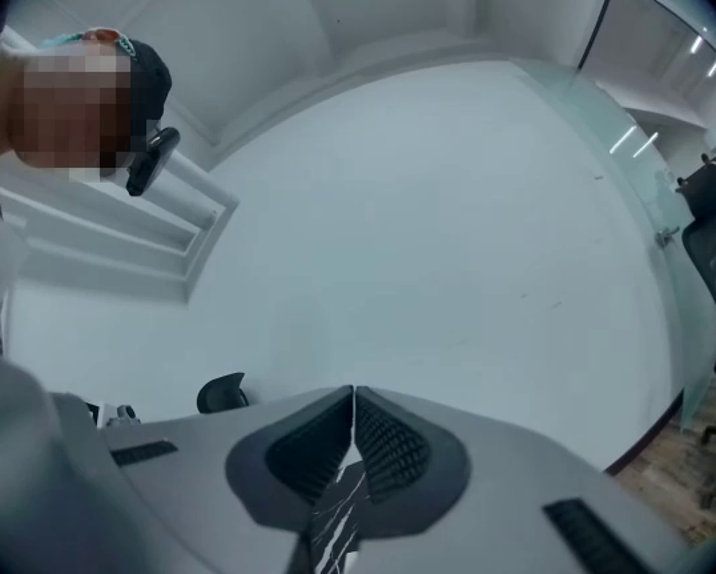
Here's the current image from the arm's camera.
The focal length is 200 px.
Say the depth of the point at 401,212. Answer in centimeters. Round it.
76 cm from the camera.

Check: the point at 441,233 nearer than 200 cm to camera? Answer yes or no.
yes

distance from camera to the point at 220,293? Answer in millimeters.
About 914 mm from the camera.

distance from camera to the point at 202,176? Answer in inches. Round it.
Estimated at 30 in.

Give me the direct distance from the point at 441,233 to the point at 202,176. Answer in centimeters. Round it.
About 111 cm apart.

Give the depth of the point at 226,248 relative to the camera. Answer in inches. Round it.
About 38 in from the camera.

